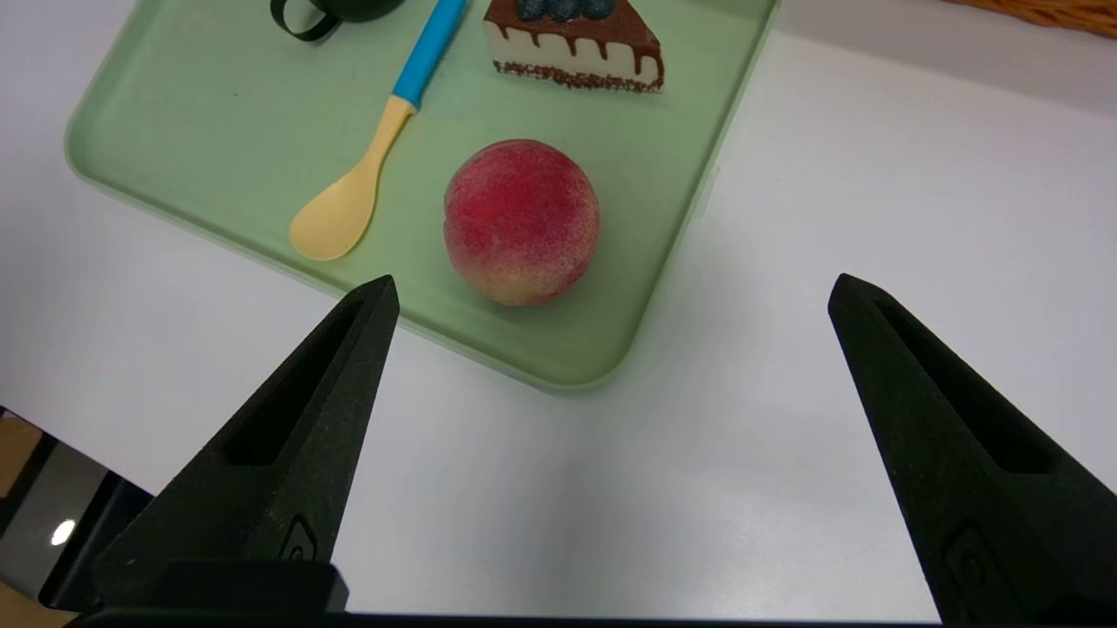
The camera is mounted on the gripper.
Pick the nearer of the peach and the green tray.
From the camera's viewpoint, the closer of the peach and the green tray is the peach.
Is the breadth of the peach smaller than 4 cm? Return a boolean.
false
